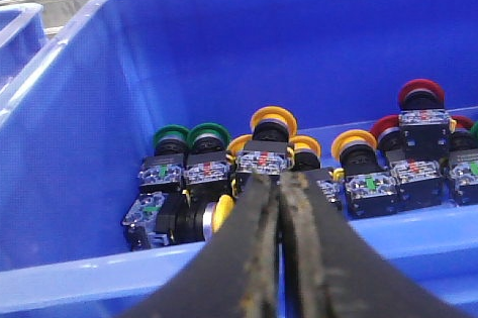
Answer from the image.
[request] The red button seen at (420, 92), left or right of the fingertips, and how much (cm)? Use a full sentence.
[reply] To line the gripper up with the red button seen at (420, 92), it needs to move 12.3 centimeters right.
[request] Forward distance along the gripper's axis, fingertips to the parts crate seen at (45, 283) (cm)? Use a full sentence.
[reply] Along the gripper's pointing direction, the parts crate lies ahead of the fingertips by 3.1 centimeters.
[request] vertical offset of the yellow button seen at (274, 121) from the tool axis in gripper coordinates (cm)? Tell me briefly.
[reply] It's 8.5 centimeters down.
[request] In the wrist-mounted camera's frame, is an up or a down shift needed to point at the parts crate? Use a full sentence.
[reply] As shown by the wrist cam, the gripper reaches the parts crate in aim by moving down.
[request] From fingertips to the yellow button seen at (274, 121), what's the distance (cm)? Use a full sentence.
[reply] The yellow button seen at (274, 121) is located 27.6 centimeters from the end effector's fingertips.
